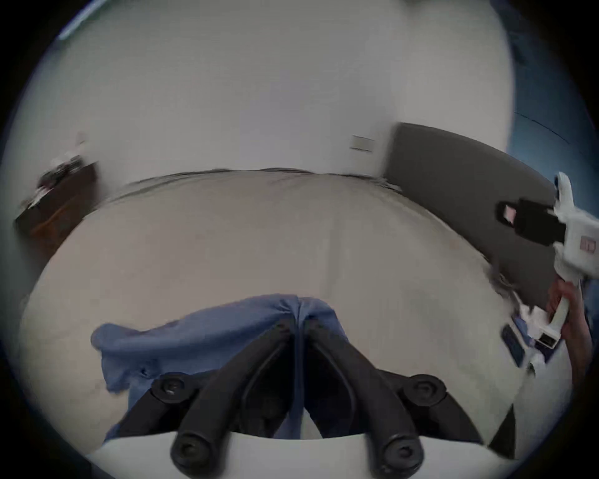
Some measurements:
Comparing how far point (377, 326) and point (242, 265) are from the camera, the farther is point (242, 265).
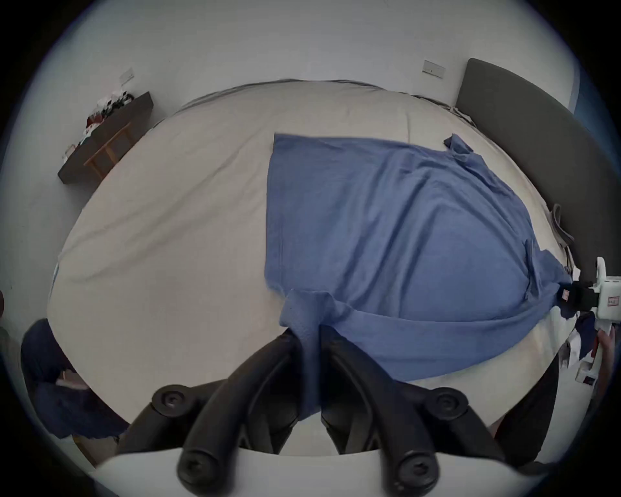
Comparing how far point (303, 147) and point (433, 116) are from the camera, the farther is point (433, 116).
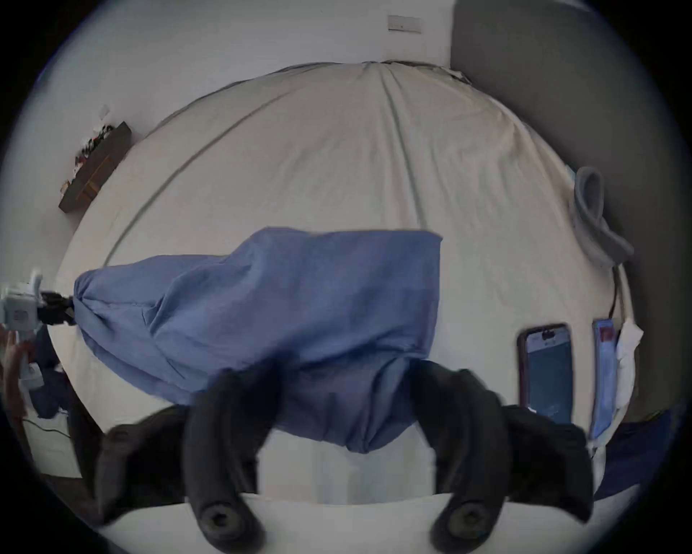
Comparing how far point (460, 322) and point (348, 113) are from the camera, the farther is point (348, 113).
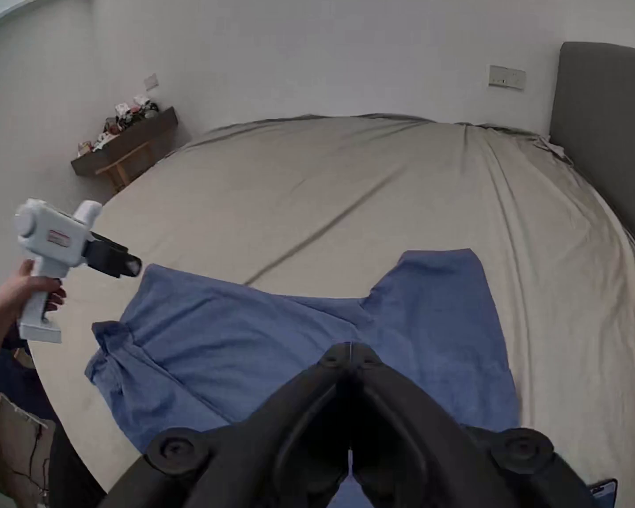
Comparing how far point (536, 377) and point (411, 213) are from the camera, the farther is point (411, 213).
